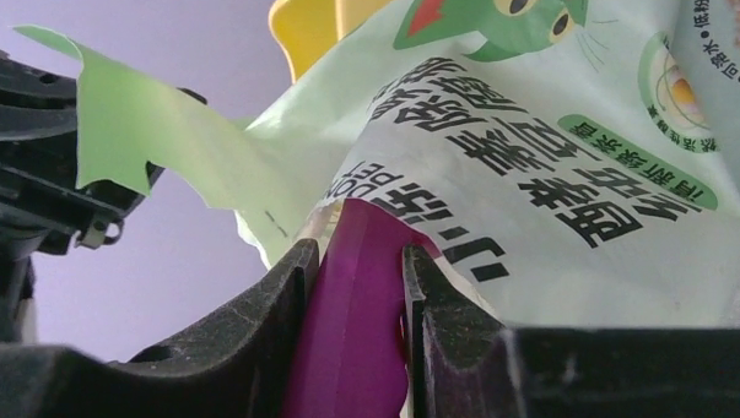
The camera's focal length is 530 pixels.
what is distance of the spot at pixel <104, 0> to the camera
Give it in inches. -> I'd say 28.4 inches.
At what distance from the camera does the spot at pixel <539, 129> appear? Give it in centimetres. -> It's about 17.7 centimetres away.
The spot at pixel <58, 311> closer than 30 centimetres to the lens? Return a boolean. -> false
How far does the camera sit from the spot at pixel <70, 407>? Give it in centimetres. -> Roughly 3.7 centimetres from the viewpoint.
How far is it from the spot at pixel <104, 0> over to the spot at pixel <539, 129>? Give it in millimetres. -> Approximately 734 millimetres.
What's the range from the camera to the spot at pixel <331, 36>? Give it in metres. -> Approximately 0.548 metres.
